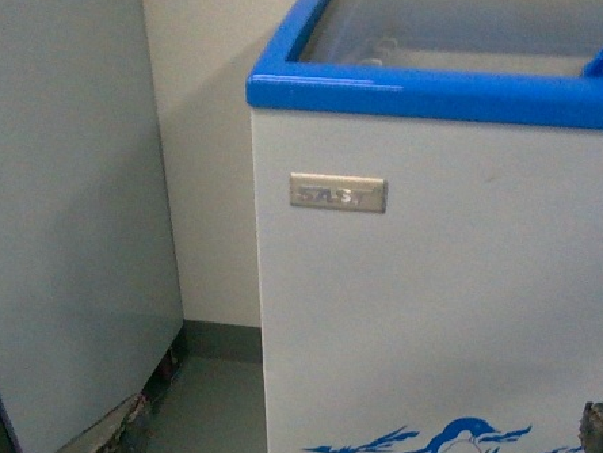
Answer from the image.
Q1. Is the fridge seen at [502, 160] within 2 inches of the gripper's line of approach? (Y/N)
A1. N

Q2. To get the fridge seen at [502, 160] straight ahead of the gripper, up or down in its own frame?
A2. down

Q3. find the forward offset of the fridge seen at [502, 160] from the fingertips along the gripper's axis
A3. around 0.277 metres

